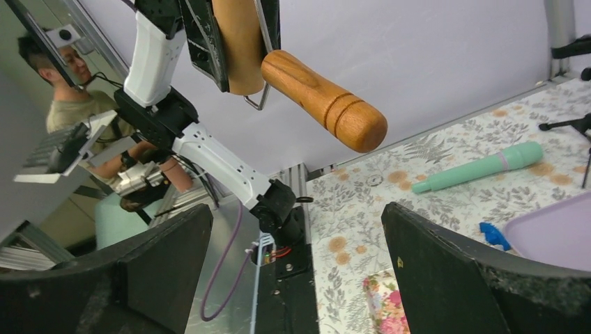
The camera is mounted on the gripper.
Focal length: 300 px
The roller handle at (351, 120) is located 6.2 centimeters from the end effector's fingertips.
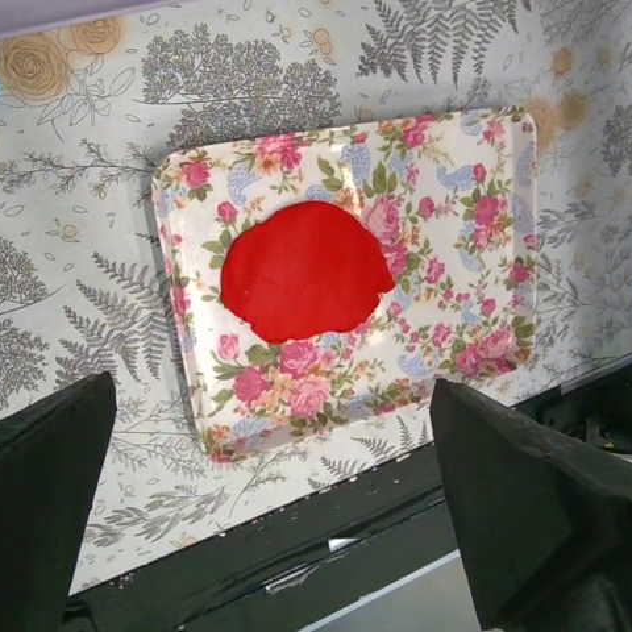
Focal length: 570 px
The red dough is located 25.2 centimeters from the end effector's fingertips.
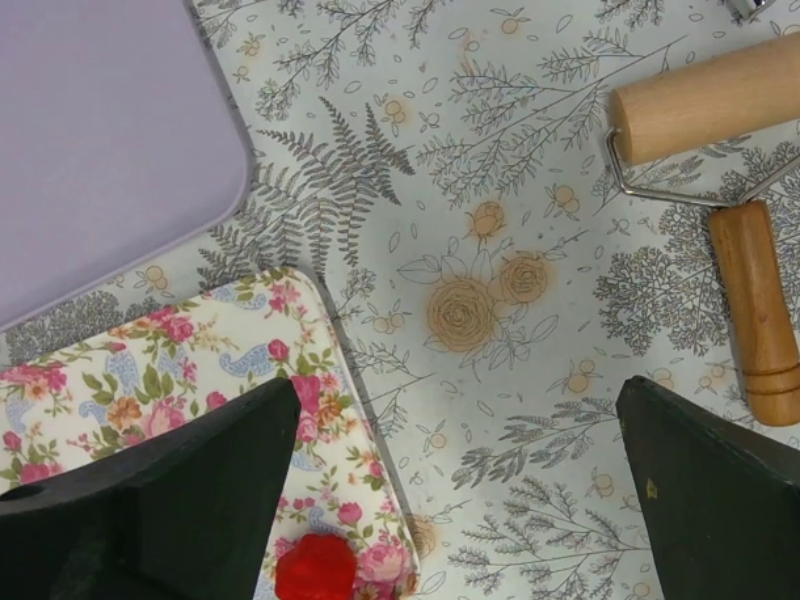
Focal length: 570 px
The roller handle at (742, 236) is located 20.1 centimeters from the end effector's fingertips.
